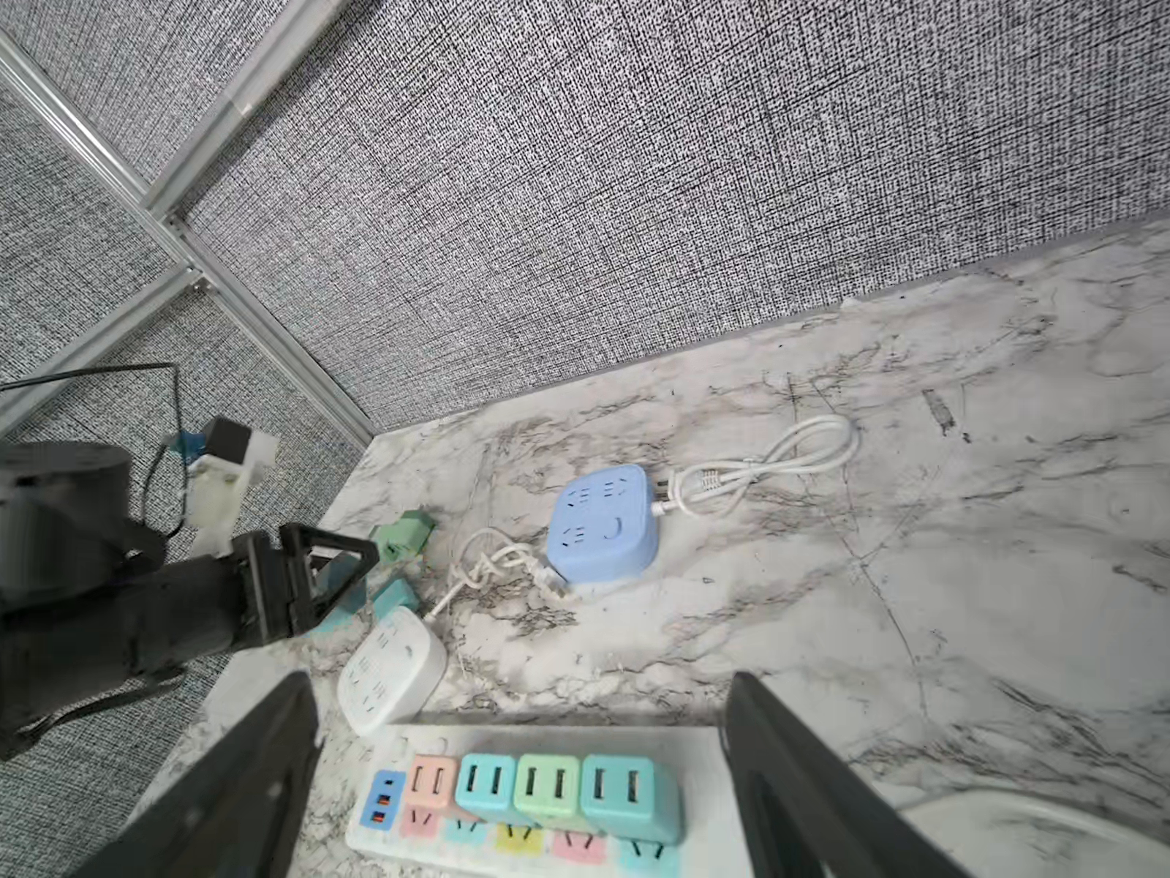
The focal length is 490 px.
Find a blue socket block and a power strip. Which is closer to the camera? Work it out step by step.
Blue socket block: pixel (629, 788), depth ≈ 24.8 cm
Power strip: pixel (482, 849), depth ≈ 31.4 cm
Comparison: 24.8 < 31.4
Closer: blue socket block
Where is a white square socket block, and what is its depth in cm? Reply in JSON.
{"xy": [395, 669], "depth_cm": 46.6}
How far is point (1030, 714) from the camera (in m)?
0.241
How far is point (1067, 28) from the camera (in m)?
0.322
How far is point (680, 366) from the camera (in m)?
0.582
